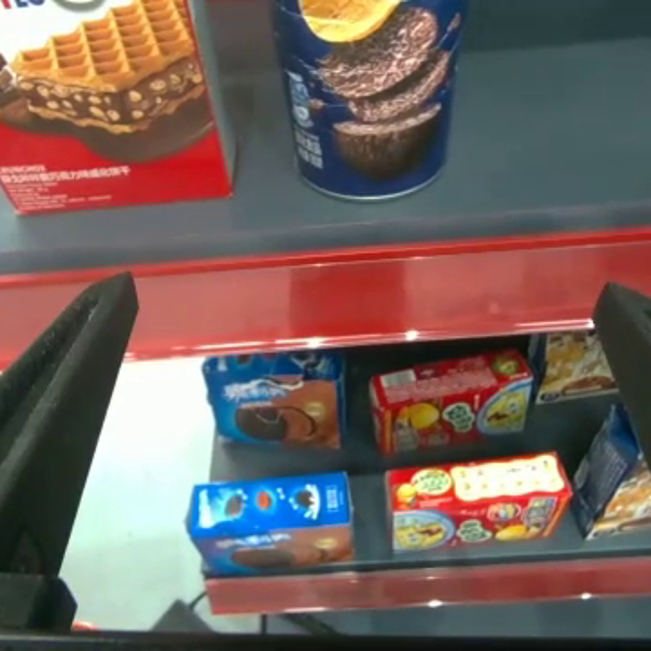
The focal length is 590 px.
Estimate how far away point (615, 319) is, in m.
0.12
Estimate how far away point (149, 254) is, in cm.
23.0
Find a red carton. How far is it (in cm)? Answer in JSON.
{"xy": [452, 400], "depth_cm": 53.4}
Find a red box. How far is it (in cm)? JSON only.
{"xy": [492, 500], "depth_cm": 46.4}
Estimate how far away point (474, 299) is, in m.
0.23
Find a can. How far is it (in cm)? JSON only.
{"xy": [367, 51], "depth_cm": 19.4}
